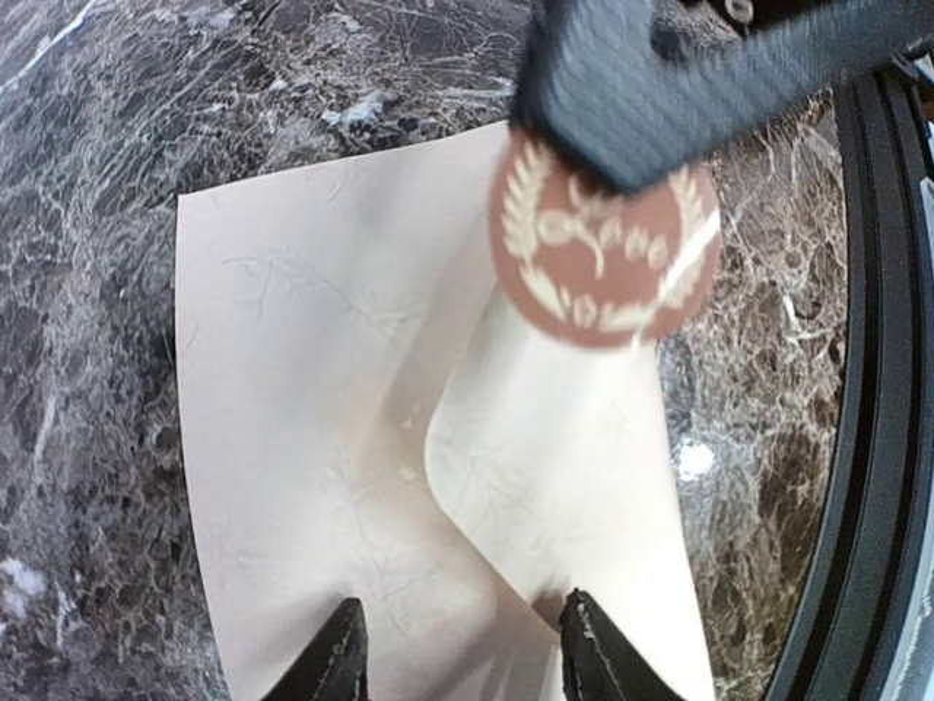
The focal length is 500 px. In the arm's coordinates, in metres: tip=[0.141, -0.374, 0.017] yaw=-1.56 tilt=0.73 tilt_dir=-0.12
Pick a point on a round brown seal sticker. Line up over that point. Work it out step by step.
Round brown seal sticker: pixel (604, 269)
Where the gripper would land: (462, 612)
Offset right in the picture ≈ 0.009 m
Offset up in the picture ≈ 0.048 m
Picture right, in the arm's axes = (cos(yaw), sin(yaw)) = (cos(-1.56), sin(-1.56)) = (0.011, -1.000)
Picture up, in the arm's axes = (-sin(yaw), cos(yaw)) = (1.000, 0.011)
Move = offset right × picture right + offset up × picture up = 0.009 × (0.011, -1.000) + 0.048 × (1.000, 0.011) = (0.048, -0.008) m
Goal = tip + move = (0.141, -0.374) + (0.048, -0.008) = (0.189, -0.382) m
Length of the move = √(0.048² + (-0.008)²) = 0.049 m
Lined up before the move (within 0.02 m)? 0.049 ≥ 0.02, so no
